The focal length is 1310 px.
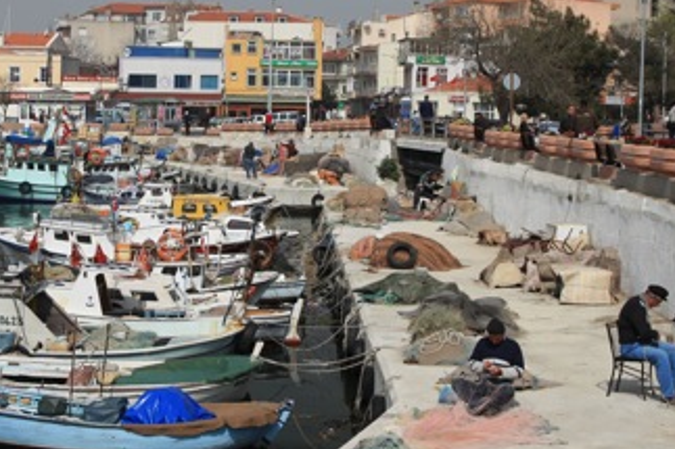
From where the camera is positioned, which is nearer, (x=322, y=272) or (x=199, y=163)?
(x=322, y=272)

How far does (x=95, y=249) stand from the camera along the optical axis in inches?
1371

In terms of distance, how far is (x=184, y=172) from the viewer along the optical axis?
67.4 meters

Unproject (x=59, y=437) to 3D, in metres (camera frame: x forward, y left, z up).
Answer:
(18.15, 3.81, -2.92)

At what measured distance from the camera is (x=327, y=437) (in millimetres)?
20114

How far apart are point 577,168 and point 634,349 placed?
1467 centimetres

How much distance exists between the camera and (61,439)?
18132 millimetres

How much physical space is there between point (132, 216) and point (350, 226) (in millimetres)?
7334

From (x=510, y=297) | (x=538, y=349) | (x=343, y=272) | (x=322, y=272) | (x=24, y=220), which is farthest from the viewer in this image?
(x=24, y=220)

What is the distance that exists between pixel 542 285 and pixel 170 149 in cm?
5538

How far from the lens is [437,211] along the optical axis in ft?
130

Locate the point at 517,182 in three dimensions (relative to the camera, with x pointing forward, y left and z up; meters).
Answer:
(33.79, -4.62, 1.08)

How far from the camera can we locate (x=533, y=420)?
45.0ft

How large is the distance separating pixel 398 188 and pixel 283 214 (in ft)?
16.0

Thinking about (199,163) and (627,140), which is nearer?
(627,140)

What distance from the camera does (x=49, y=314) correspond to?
850 inches

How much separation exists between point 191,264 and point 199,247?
13.4ft

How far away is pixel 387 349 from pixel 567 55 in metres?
44.8

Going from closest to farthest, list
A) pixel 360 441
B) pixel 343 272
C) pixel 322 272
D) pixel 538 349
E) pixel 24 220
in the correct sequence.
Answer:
pixel 360 441, pixel 538 349, pixel 343 272, pixel 322 272, pixel 24 220

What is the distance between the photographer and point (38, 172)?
2527 inches

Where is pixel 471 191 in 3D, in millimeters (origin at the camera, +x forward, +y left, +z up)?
(39736, -4044, 1017)

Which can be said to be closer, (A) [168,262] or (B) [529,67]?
(A) [168,262]

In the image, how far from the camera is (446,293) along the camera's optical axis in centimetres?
2197
